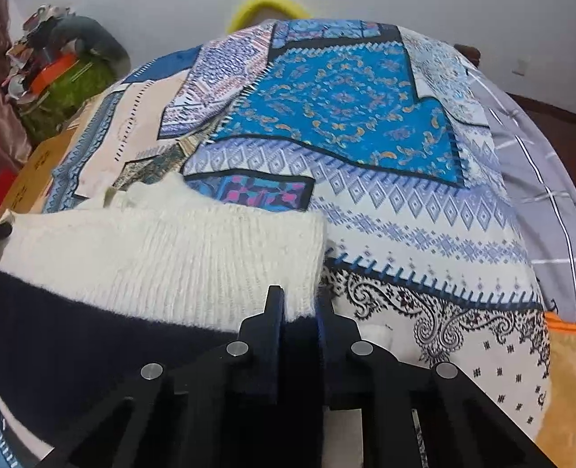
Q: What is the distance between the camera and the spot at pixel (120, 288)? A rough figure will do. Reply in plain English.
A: In camera coordinates, the spot at pixel (120, 288) has a depth of 5 in.
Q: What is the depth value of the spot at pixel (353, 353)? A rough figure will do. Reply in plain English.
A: The spot at pixel (353, 353) is at a depth of 3 in.
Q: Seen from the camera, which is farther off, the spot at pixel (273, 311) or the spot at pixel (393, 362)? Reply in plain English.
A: Of the pair the spot at pixel (273, 311) and the spot at pixel (393, 362), the one farther out is the spot at pixel (273, 311).
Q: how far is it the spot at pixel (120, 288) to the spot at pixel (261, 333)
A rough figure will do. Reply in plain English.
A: The actual distance between the spot at pixel (120, 288) and the spot at pixel (261, 333) is close to 4 in.
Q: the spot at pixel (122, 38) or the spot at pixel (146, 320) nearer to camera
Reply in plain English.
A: Of the spot at pixel (122, 38) and the spot at pixel (146, 320), the lower depth value goes to the spot at pixel (146, 320).
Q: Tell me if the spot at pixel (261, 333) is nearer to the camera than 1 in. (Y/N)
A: N
